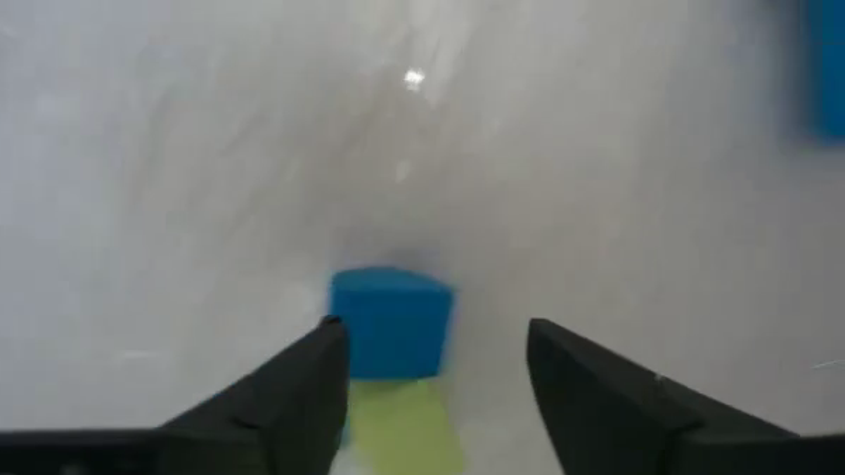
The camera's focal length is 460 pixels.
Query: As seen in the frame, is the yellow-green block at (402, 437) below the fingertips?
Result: Yes
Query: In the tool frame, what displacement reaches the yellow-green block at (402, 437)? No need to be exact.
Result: Left: 0.01m; down: 0.04m; forward: 0.02m
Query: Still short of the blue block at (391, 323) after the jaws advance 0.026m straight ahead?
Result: No
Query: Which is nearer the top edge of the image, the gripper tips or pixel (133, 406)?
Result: The gripper tips
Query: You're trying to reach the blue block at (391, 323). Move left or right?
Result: Left
